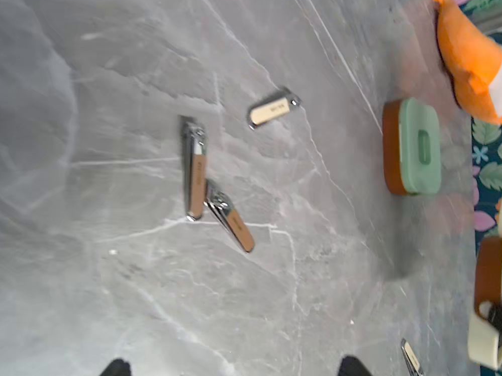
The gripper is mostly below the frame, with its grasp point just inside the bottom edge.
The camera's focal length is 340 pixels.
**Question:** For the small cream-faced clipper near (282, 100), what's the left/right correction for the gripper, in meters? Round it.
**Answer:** right 0.03

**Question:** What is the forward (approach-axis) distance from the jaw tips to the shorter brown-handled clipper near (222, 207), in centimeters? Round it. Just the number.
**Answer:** 13

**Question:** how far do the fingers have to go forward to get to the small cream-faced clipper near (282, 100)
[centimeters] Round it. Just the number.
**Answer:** 21

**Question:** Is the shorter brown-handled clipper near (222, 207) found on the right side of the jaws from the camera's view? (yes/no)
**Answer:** no

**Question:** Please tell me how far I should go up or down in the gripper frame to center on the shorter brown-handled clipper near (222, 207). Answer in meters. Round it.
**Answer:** down 0.03

